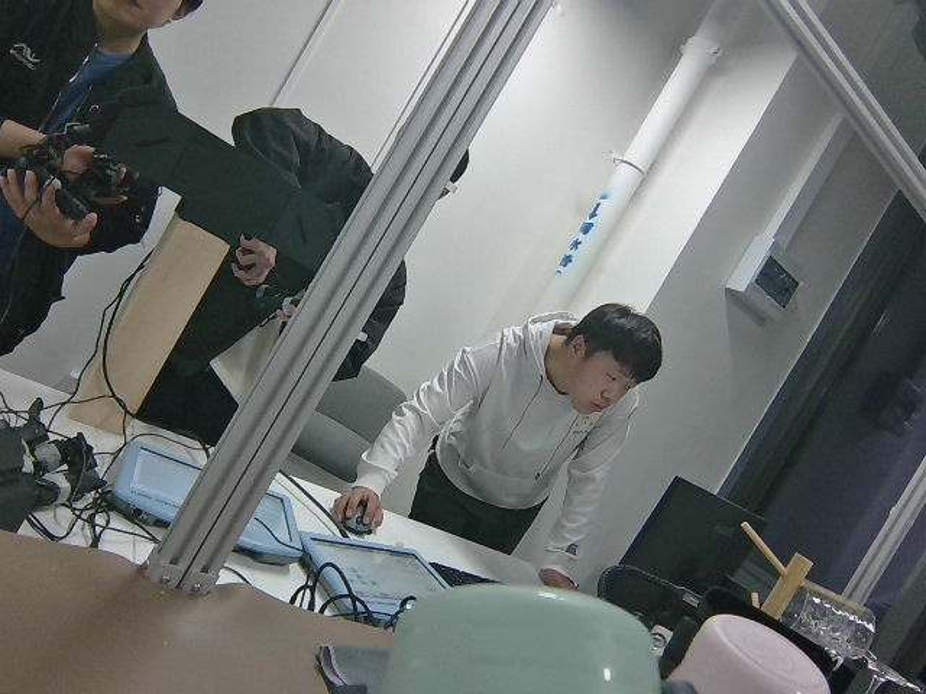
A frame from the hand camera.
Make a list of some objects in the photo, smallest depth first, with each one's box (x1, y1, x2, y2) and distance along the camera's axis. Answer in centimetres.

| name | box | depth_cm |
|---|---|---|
| light green bowl | [383, 586, 660, 694] | 18.1 |
| clear glass | [781, 584, 875, 659] | 90.8 |
| black monitor | [621, 477, 765, 594] | 114.7 |
| black monitor | [98, 103, 344, 289] | 115.4 |
| wooden board | [68, 215, 229, 432] | 116.5 |
| black keyboard | [430, 562, 499, 587] | 138.2 |

